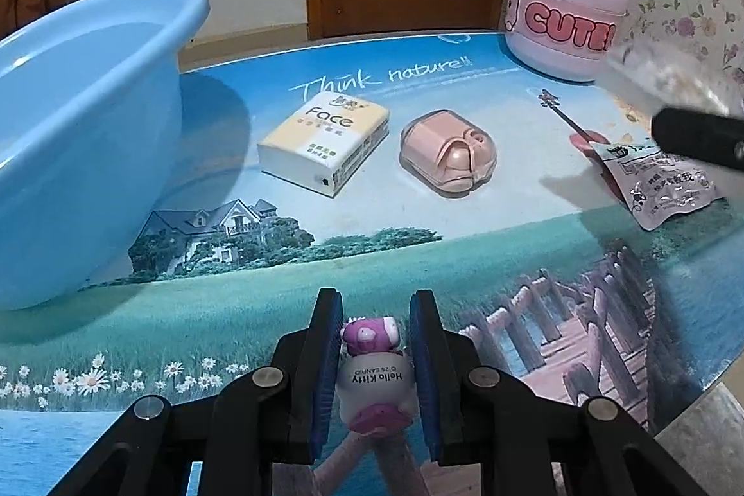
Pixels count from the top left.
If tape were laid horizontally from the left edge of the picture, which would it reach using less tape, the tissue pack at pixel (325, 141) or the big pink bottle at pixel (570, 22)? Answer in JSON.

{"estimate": "the tissue pack"}

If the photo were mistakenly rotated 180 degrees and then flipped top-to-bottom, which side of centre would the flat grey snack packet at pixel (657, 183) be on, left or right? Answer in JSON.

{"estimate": "left"}

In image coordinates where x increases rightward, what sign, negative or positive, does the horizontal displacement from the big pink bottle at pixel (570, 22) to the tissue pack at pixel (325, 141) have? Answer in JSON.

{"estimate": "negative"}

